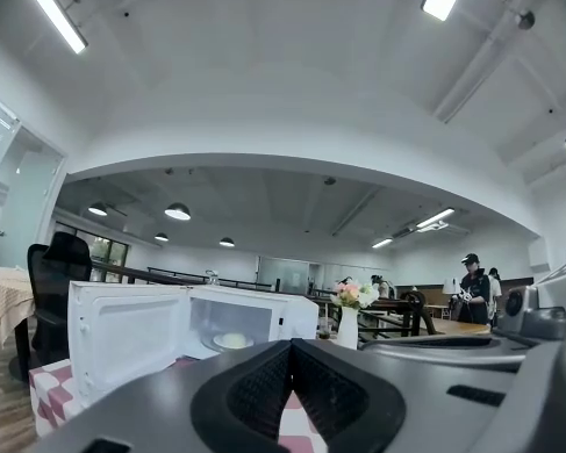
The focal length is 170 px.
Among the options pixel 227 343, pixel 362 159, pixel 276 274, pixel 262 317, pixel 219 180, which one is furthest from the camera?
pixel 276 274

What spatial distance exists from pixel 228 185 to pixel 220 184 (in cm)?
17.9

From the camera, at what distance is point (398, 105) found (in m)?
1.800

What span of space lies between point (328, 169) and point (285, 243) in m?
3.385

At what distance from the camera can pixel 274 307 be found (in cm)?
50.9

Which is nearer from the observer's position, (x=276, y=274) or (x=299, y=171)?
(x=299, y=171)

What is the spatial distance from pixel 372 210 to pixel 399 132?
2.485 metres

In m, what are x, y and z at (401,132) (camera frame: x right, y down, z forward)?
(1.328, -1.107, 1.694)

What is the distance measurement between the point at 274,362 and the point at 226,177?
3.834m

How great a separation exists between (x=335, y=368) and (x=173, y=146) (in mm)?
2166

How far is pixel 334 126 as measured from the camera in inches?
66.17

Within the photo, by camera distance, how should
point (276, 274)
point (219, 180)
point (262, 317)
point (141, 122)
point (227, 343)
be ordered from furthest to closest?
point (276, 274)
point (219, 180)
point (141, 122)
point (262, 317)
point (227, 343)

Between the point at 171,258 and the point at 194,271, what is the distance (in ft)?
2.786

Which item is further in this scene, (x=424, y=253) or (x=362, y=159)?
(x=424, y=253)

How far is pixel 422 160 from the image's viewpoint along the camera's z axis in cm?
159.6

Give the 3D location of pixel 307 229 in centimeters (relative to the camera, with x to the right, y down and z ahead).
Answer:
(68.7, 7.6, 491.8)

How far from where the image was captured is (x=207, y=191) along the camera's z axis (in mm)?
3889

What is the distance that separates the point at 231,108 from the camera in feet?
5.831

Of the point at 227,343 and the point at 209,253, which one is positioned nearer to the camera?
the point at 227,343

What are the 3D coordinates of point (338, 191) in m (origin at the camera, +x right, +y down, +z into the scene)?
(1.151, -0.753, 3.564)

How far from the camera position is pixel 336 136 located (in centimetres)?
163.9

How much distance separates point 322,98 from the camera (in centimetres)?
178.3

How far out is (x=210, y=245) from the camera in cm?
477.2
